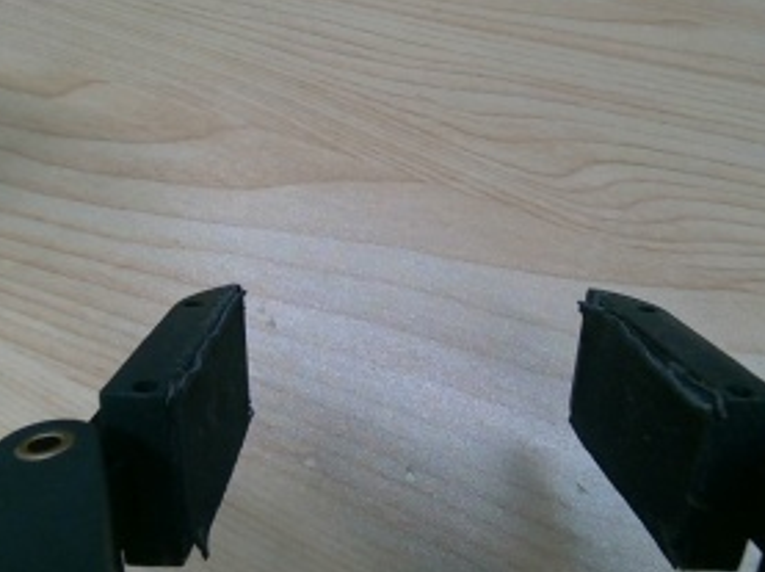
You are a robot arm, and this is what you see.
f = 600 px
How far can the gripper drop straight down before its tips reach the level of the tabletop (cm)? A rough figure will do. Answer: The tips are 2 cm up.
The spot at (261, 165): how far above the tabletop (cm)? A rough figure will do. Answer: Its height is 0 cm.
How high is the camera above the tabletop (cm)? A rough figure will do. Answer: The camera is at 12 cm.
